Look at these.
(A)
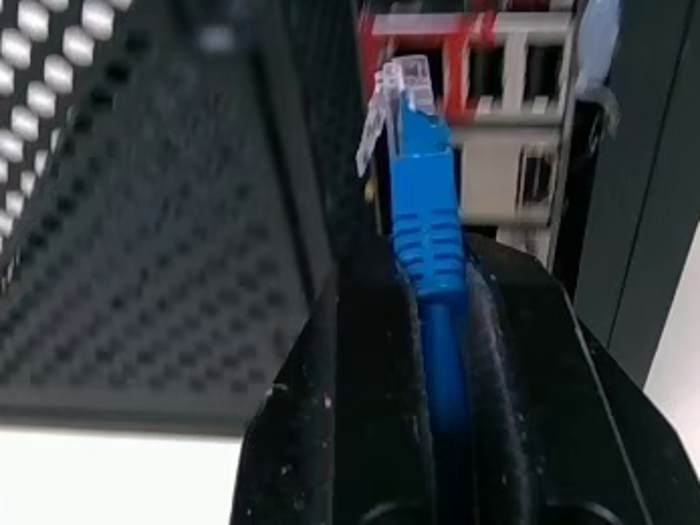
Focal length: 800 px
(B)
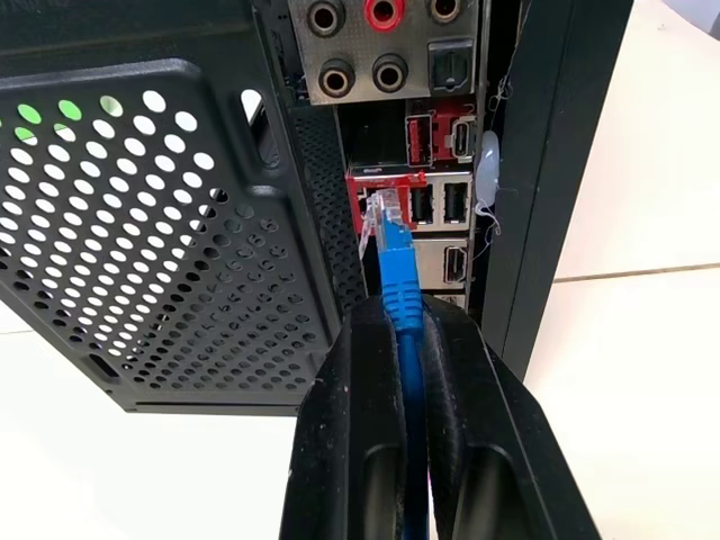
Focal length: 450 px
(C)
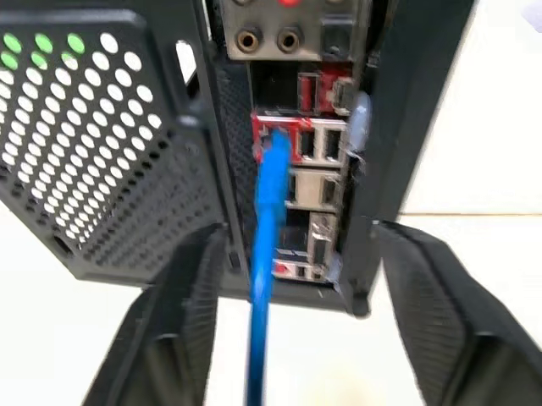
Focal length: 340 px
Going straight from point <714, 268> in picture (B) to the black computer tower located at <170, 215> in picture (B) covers 266 millimeters.
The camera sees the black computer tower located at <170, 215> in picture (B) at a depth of 125 millimeters.
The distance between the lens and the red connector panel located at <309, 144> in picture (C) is 126 millimeters.
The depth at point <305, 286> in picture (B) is 146 millimeters.
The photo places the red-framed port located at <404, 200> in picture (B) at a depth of 125 millimeters.
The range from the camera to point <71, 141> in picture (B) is 110 millimeters.
